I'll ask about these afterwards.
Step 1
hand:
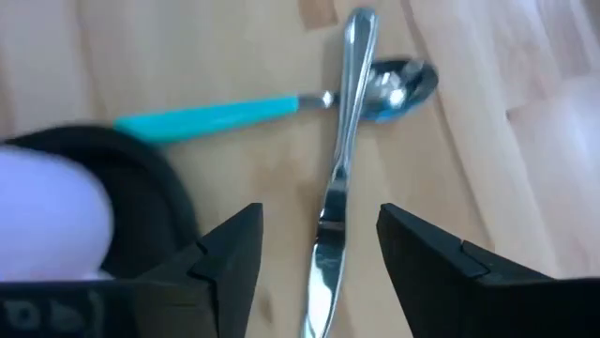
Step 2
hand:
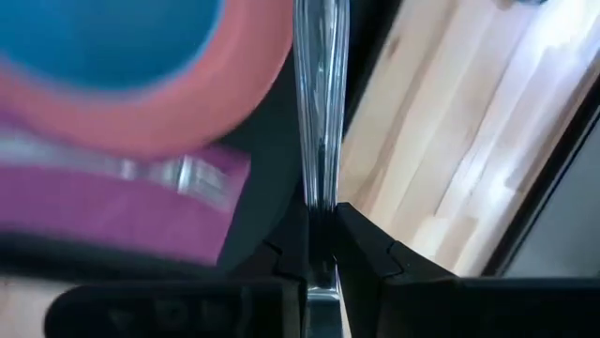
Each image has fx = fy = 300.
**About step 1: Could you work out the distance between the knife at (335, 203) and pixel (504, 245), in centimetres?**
11

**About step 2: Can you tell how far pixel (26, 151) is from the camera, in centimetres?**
24

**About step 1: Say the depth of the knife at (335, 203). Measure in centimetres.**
19

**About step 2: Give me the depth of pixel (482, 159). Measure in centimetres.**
37

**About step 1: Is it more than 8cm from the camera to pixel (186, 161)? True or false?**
True

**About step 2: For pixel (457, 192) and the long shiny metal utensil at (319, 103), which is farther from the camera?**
pixel (457, 192)

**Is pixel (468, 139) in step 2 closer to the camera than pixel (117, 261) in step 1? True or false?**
False

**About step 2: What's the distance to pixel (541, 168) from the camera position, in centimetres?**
40

